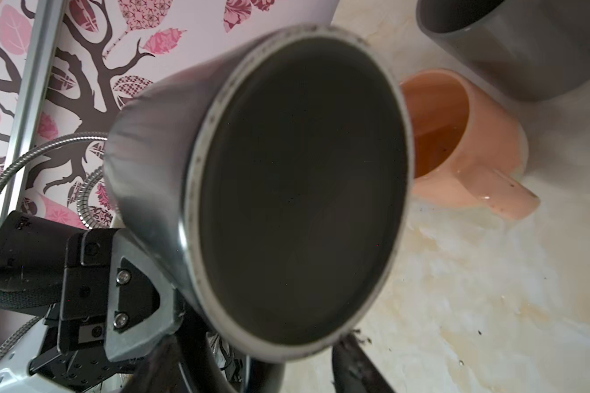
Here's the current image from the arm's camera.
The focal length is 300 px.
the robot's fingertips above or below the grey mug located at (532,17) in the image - Below.
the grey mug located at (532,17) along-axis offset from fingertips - 13.4 centimetres.
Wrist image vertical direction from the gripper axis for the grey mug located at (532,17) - Up.
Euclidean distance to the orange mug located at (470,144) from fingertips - 18.6 centimetres.
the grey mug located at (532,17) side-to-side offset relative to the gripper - Right 16.9 centimetres.
